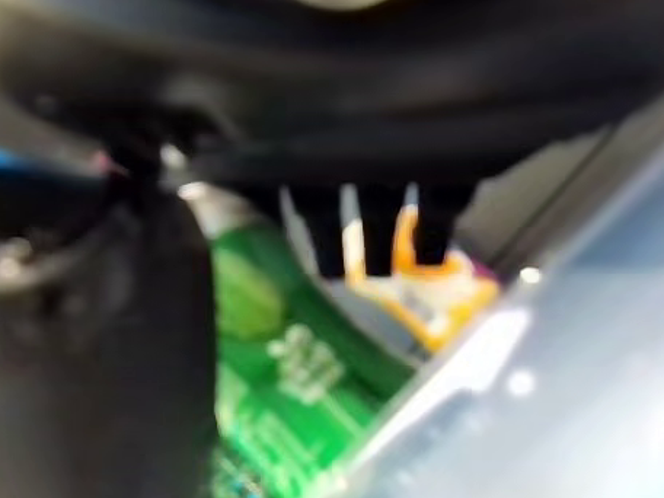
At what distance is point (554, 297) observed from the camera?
0.239 feet

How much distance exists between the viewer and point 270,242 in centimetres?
9.5

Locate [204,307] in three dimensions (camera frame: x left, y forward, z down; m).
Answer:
(0.021, 0.076, 0.010)

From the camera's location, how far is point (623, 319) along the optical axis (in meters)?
0.068

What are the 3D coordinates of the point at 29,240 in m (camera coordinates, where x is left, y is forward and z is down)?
(0.037, 0.059, -0.001)

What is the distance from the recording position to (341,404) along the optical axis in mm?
92

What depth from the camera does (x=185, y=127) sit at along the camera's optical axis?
0.208ft

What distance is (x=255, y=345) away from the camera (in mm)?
94

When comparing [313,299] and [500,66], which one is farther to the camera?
[313,299]

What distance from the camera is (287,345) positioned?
0.308ft

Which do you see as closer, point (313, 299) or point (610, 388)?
point (610, 388)

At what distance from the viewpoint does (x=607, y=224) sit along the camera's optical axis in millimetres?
69

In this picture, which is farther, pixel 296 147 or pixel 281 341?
pixel 281 341

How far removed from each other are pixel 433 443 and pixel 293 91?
6.4 centimetres

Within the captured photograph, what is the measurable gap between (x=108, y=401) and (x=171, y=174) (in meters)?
0.034

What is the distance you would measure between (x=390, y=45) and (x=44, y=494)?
78 mm

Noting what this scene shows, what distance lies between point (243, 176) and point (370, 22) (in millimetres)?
32

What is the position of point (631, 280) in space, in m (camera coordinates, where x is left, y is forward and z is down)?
(-0.049, 0.068, 0.005)

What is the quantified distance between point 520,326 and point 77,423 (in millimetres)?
70

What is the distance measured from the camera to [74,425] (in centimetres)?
6.4
